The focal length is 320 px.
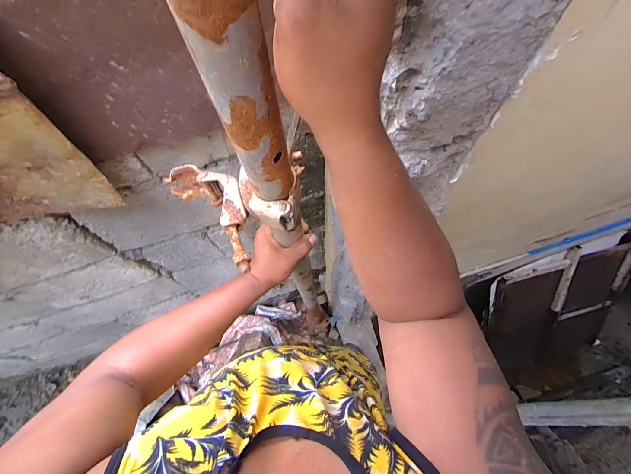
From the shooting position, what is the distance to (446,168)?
488 millimetres

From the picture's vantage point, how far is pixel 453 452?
0.225 m

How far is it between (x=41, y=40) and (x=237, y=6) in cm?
31.7

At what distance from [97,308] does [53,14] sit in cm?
93.9

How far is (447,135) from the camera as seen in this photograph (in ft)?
1.290

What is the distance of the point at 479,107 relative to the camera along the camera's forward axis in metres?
0.364

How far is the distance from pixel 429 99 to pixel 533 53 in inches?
4.05

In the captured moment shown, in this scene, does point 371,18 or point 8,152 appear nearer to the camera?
point 371,18

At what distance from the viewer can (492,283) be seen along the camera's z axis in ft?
7.282

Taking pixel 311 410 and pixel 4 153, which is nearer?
pixel 311 410

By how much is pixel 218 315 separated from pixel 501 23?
451 millimetres

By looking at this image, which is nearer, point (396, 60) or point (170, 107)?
point (396, 60)

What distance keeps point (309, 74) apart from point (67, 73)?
365 mm

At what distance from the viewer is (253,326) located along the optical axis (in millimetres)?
1559

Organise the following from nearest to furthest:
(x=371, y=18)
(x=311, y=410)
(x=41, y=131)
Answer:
(x=371, y=18)
(x=311, y=410)
(x=41, y=131)

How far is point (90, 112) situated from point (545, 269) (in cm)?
269.6

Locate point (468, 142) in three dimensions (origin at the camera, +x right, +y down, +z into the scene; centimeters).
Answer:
(20.7, -12.7, 42.9)

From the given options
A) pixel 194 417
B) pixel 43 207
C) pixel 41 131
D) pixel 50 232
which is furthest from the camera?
pixel 50 232

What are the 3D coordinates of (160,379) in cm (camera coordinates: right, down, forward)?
(-19.4, 17.7, 39.5)

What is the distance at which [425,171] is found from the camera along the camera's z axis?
0.434 m

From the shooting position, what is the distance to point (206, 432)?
0.255 m

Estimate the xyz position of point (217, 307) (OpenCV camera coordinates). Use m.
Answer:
(-0.137, 0.099, 0.442)

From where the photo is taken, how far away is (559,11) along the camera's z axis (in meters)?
0.274
